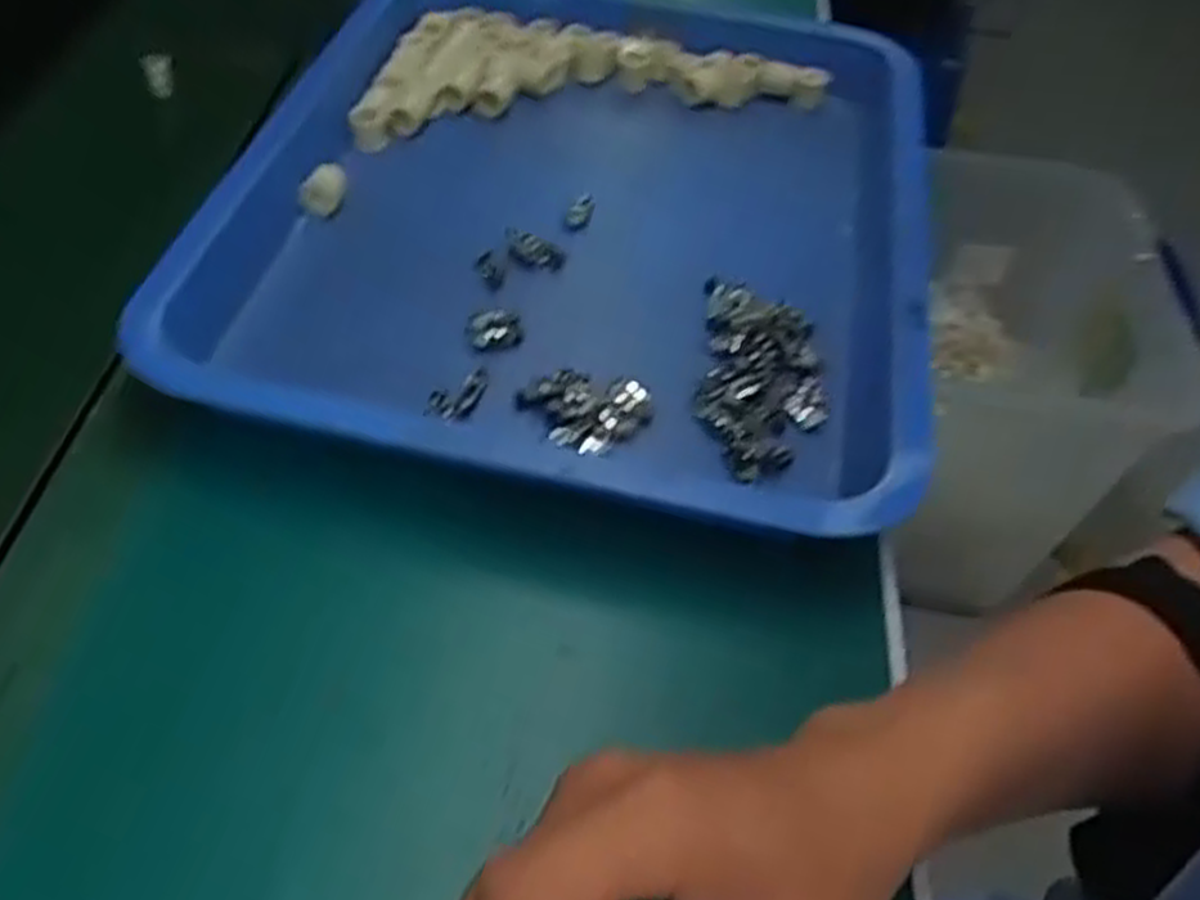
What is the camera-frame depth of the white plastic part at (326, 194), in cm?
54.9
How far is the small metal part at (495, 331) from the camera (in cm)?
48.4
